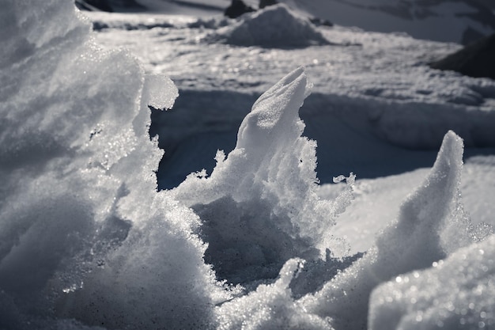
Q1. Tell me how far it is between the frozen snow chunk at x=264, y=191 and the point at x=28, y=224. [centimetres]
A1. 25.5

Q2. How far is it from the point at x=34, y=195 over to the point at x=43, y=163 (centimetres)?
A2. 2.4

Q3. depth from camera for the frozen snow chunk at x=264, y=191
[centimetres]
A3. 81.9

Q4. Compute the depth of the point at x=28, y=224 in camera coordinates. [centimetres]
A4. 63.1

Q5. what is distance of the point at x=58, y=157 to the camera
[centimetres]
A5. 64.6

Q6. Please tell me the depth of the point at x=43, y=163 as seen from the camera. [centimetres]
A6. 64.4

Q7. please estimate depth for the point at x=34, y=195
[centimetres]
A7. 63.6

